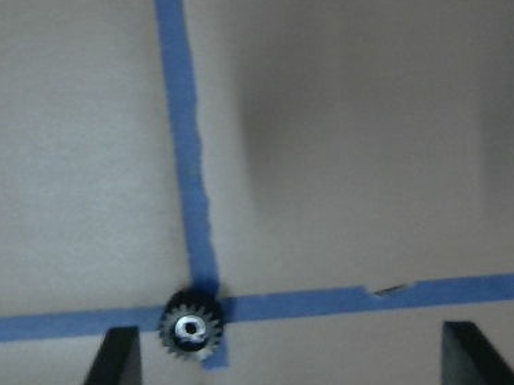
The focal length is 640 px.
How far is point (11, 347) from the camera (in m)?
0.23
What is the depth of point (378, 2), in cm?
19.7
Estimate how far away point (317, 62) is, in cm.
20.3
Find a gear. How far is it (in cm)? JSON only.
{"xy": [191, 324], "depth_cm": 22.1}
